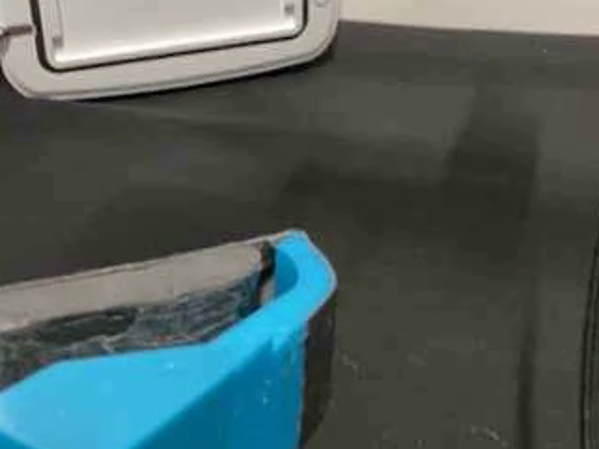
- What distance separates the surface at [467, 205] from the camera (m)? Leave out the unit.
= 0.466
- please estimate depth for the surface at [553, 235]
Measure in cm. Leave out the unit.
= 43.9
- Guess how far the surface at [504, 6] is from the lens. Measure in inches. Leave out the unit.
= 29.4
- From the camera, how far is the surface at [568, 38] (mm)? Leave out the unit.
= 721
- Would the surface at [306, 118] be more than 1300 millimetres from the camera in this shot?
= no
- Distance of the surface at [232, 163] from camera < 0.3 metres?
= no
